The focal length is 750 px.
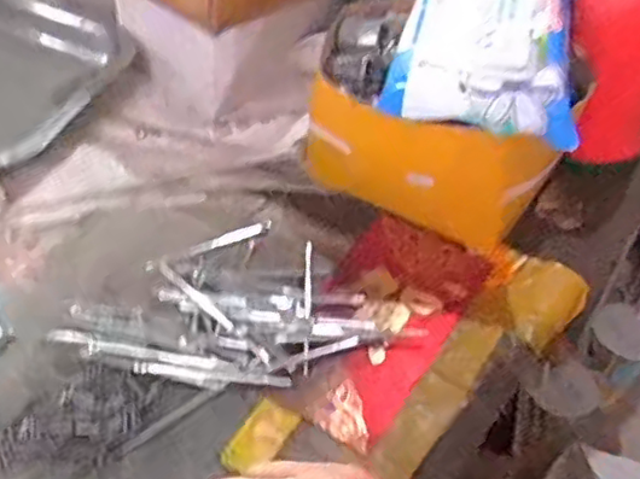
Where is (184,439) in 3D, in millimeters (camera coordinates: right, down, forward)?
(-73, 108, 405)

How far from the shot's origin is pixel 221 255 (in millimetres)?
498

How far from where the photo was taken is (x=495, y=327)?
46.4 cm

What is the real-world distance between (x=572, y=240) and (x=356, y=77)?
19.2 cm

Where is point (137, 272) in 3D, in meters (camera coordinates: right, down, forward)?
(-0.119, 0.021, 0.489)

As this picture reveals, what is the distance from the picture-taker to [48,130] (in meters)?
0.555

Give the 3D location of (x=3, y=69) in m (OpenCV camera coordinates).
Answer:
(-0.270, -0.145, 0.635)

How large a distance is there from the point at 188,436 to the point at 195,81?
31.1 cm

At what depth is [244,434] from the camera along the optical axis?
0.409m

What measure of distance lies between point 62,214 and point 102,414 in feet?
0.549

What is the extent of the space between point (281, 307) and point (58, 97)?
0.298 meters

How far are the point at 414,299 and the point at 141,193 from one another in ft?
0.693

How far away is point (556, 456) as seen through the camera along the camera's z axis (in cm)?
101.9

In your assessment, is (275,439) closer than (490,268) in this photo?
Yes

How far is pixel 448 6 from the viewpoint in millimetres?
474

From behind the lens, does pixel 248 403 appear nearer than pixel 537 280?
Yes

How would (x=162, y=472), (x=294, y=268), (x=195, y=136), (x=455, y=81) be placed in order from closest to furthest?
(x=162, y=472), (x=455, y=81), (x=294, y=268), (x=195, y=136)

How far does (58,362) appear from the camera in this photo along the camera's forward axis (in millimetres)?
437

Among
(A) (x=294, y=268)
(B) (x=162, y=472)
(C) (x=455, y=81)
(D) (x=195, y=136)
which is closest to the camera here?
(B) (x=162, y=472)

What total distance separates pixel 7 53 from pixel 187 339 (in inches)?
13.76

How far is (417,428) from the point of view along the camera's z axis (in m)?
0.412

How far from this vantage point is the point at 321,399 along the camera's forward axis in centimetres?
42.3

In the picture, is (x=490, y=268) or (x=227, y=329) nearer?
(x=227, y=329)
